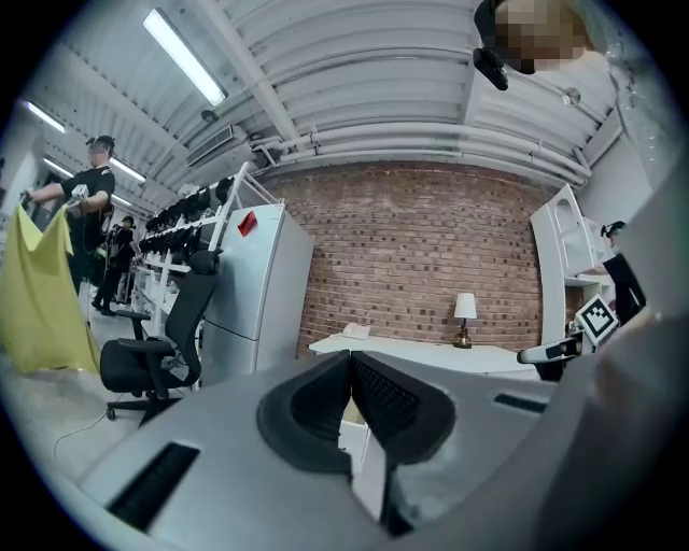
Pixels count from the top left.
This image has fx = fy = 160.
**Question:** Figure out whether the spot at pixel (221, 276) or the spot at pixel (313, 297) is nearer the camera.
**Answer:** The spot at pixel (221, 276), it seems.

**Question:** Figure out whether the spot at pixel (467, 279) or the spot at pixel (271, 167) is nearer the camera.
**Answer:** The spot at pixel (467, 279), it seems.

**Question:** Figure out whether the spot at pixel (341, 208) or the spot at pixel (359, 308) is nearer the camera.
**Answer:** The spot at pixel (359, 308), it seems.

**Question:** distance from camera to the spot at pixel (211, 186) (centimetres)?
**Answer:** It's 122cm away.

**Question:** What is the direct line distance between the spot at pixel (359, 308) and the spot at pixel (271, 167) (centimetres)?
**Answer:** Looks like 203cm.

